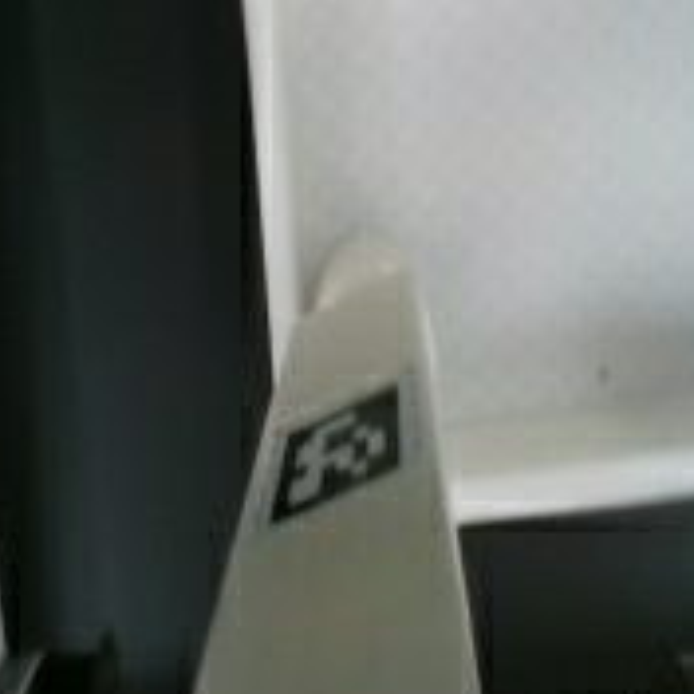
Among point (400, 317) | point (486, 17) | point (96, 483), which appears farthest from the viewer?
point (96, 483)

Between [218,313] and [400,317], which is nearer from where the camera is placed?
[400,317]

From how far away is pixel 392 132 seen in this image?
0.578ft

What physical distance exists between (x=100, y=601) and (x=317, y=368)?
0.125 metres

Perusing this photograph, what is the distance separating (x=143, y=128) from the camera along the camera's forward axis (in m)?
0.178

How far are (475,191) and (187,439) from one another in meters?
0.097

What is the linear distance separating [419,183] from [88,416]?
4.26 inches

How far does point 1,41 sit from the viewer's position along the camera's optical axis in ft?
0.572

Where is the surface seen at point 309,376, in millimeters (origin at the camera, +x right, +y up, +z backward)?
(-7, -3, -109)

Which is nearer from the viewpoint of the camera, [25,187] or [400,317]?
[400,317]

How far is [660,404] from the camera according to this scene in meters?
0.189

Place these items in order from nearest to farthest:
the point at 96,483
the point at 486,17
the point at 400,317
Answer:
the point at 400,317
the point at 486,17
the point at 96,483

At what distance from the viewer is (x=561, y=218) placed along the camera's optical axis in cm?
18.0

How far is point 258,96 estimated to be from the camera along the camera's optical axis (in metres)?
0.170

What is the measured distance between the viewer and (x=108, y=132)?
17.8cm

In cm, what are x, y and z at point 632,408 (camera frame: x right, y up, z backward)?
(8.6, -1.0, -18.9)

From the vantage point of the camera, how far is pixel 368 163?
0.583 ft

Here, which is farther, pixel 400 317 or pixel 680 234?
pixel 680 234

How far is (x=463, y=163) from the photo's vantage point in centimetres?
17.8

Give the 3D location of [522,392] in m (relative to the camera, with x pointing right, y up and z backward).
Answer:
(0.053, -0.008, -0.188)

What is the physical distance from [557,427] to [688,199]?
0.167 ft

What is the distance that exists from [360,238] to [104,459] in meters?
0.089
